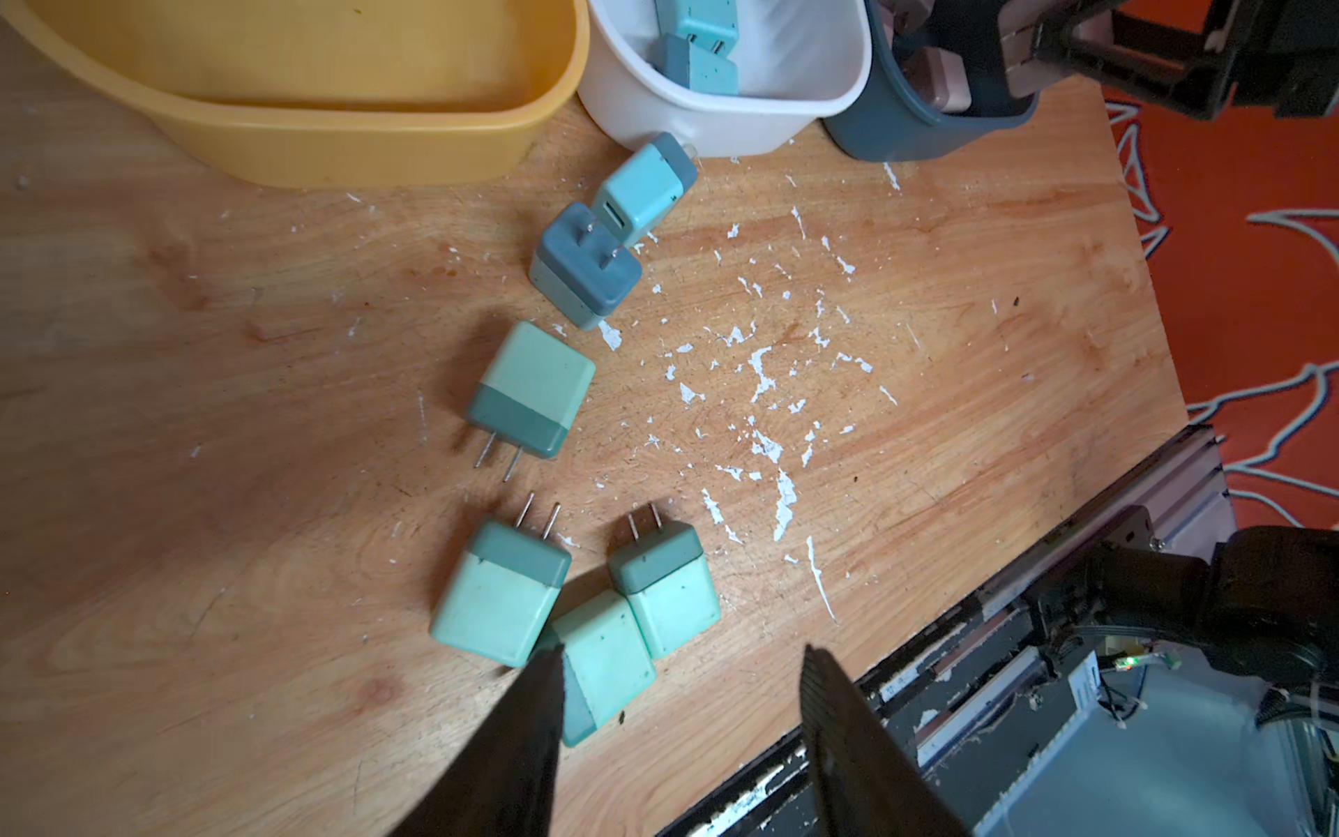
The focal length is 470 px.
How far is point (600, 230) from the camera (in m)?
0.198
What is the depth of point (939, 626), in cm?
33.2
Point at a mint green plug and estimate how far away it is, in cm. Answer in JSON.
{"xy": [607, 664], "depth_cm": 19.9}
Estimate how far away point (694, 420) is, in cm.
25.9
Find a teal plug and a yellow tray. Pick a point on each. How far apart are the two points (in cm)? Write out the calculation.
Teal plug: pixel (662, 577), depth ≈ 21.4 cm
Yellow tray: pixel (300, 91), depth ≈ 19.4 cm
Difference across the image ≈ 24.6 cm
Depth difference = 21.4 − 19.4 = 2.0 cm
Straight-line distance = √(difference across the image² + depth difference²) = √(24.6² + 2.0²) = 24.7 cm
